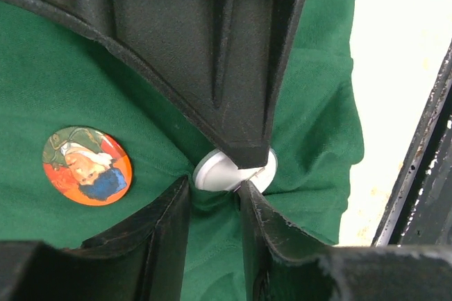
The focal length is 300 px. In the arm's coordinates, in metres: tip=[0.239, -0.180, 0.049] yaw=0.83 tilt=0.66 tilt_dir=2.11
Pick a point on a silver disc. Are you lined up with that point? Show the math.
Silver disc: at (216, 173)
Where the gripper would land if lowered vertically: (214, 181)
Offset right in the image ≈ 0.000 m
Offset up in the image ≈ 0.004 m
Image right, in the arm's axes = (cos(yaw), sin(yaw)) = (cos(0.83), sin(0.83)) = (0.675, 0.738)
Image up, in the arm's axes = (-sin(yaw), cos(yaw)) = (-0.738, 0.675)
Move = offset right * image right + offset up * image up = 0.000 * (0.675, 0.738) + 0.004 * (-0.738, 0.675) = (-0.003, 0.003) m
New position = tip + move = (0.239, -0.180) + (-0.003, 0.003) = (0.236, -0.177) m
Distance to move = sqrt((-0.003)^2 + 0.003^2) = 0.004 m
Lined up (within 0.02 m)? 0.004 < 0.02, so yes
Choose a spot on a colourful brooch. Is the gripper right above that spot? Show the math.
Colourful brooch: at (87, 166)
Where the gripper would land if lowered vertically: (214, 181)
Offset right in the image ≈ -0.064 m
Offset up in the image ≈ 0.006 m
Image right, in the arm's axes = (cos(yaw), sin(yaw)) = (cos(0.83), sin(0.83)) = (0.675, 0.738)
Image up, in the arm's axes = (-sin(yaw), cos(yaw)) = (-0.738, 0.675)
Move = offset right * image right + offset up * image up = -0.064 * (0.675, 0.738) + 0.006 * (-0.738, 0.675) = (-0.048, -0.043) m
New position = tip + move = (0.239, -0.180) + (-0.048, -0.043) = (0.191, -0.223) m
Distance to move = sqrt((-0.048)^2 + (-0.043)^2) = 0.064 m
Lined up (within 0.02 m)? 0.064 >= 0.02, so no
